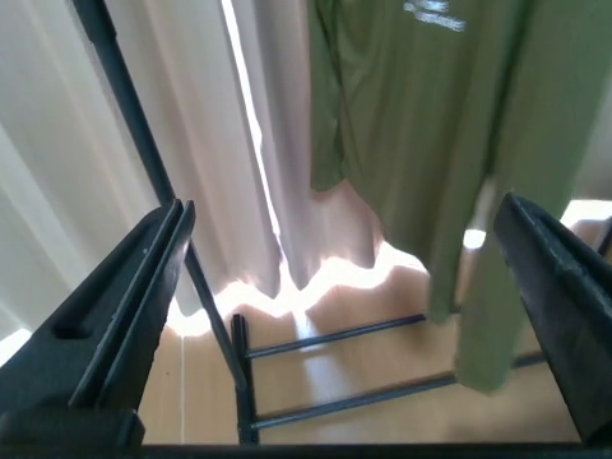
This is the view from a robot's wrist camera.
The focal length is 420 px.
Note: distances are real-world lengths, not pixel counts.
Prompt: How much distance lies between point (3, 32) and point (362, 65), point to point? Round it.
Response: From point (3, 32) to point (362, 65) it is 48cm.

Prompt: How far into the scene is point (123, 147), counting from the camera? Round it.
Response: In this image, the depth of point (123, 147) is roughly 69cm.

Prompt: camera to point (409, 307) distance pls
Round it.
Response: The depth at point (409, 307) is 98cm.

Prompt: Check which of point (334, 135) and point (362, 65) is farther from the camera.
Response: In terms of distance to the camera, between point (334, 135) and point (362, 65) the larger belongs to point (334, 135).

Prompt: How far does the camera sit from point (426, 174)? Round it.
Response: Point (426, 174) lies at roughly 51cm from the camera.

